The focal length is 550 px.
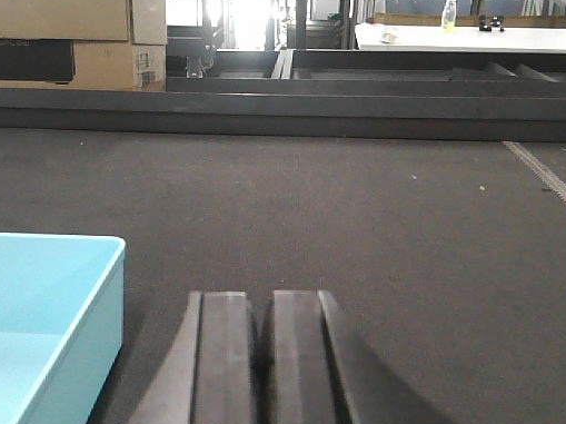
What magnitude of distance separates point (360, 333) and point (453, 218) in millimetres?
274

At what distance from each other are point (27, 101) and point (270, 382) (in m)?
1.023

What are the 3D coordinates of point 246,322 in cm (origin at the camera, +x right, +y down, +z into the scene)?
(-0.7, 2.0, 10.0)

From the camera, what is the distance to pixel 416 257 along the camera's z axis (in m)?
0.640

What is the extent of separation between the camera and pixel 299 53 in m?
1.816

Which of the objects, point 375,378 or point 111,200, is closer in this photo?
point 375,378

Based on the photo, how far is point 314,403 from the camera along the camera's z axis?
8.4 centimetres

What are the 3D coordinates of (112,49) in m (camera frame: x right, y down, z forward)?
(-0.306, -0.292, 0.960)

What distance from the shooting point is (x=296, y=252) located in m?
0.645

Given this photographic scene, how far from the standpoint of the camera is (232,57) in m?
1.798

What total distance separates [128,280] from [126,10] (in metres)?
0.571

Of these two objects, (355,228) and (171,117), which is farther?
(171,117)

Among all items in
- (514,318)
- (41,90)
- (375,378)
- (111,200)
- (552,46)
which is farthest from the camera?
(552,46)

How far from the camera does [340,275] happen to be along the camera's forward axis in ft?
1.981

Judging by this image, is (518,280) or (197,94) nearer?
(518,280)

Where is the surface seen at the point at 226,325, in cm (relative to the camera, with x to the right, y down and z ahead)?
(-1.0, 2.0, 9.9)

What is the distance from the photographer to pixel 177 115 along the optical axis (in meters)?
0.985

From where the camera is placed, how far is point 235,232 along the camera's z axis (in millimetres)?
684

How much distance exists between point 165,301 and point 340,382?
1.615 ft

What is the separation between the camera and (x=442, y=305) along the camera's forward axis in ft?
1.839

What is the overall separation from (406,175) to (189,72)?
1019mm

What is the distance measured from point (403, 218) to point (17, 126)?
2.386 ft

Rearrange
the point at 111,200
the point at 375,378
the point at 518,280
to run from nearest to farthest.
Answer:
1. the point at 375,378
2. the point at 518,280
3. the point at 111,200
